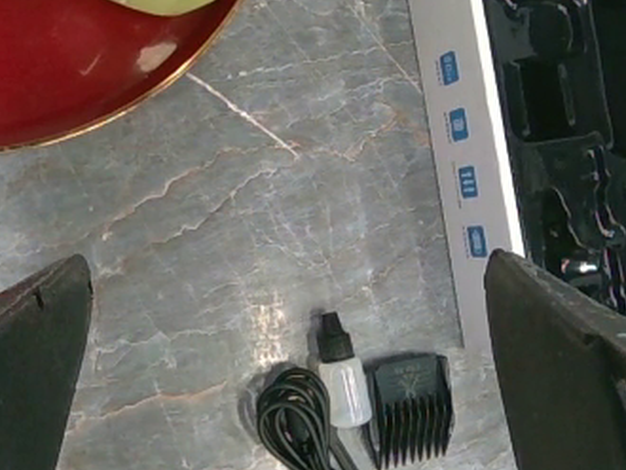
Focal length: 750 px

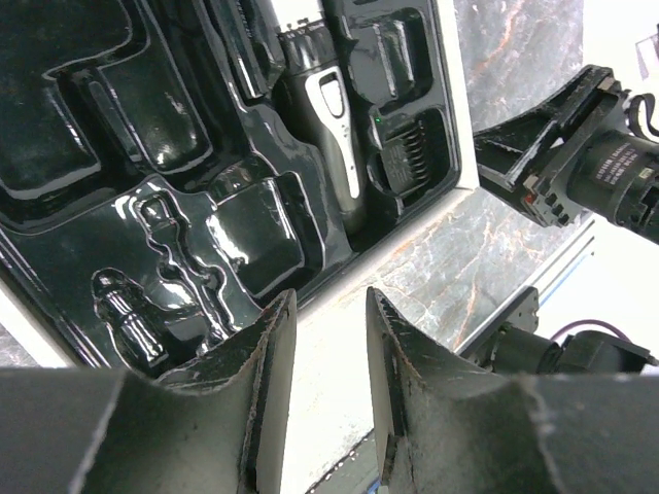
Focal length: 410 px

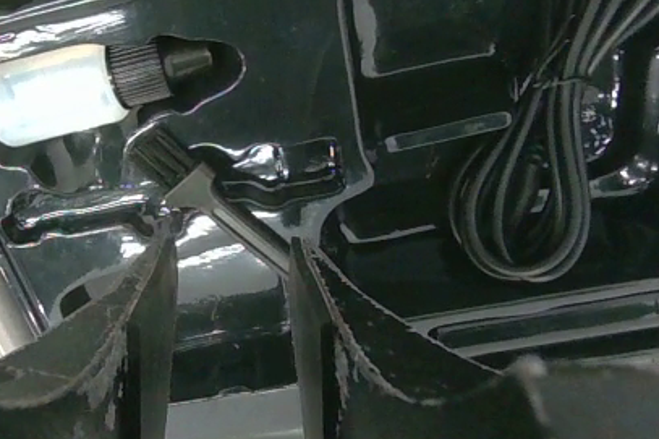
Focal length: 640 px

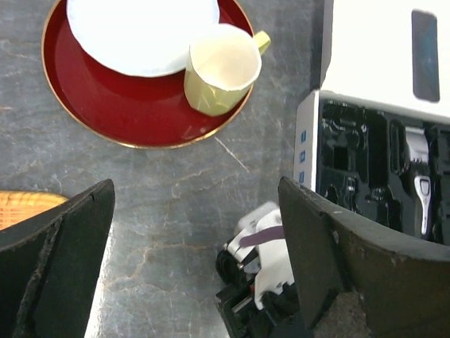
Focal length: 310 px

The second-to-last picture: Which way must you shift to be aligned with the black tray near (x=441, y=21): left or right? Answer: right
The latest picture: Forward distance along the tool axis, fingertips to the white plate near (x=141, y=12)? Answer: ~0.362 m
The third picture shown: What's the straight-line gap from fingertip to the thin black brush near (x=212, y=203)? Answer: ~0.014 m
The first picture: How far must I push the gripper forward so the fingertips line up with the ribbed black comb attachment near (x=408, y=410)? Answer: ~0.066 m
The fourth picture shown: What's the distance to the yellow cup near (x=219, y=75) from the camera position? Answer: ~0.406 m
